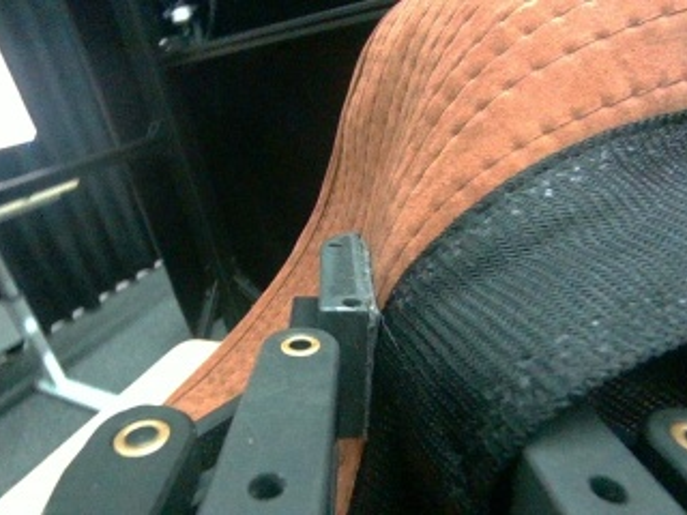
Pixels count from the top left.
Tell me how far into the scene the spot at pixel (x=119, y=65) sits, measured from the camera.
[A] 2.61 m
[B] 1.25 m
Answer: B
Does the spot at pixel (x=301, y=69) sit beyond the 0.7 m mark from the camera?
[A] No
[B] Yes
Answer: B
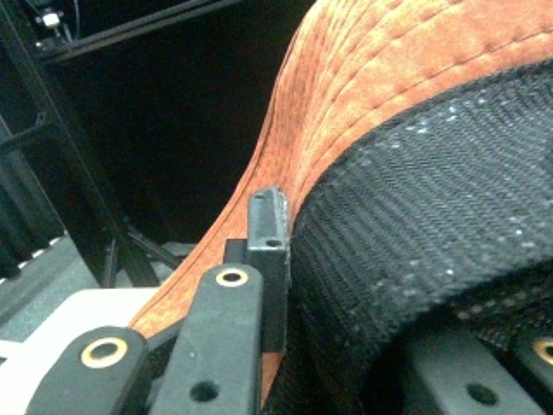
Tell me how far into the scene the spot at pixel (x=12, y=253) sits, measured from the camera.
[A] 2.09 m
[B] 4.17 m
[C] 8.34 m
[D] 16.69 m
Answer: A
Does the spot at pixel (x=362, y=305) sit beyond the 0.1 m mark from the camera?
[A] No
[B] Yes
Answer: A
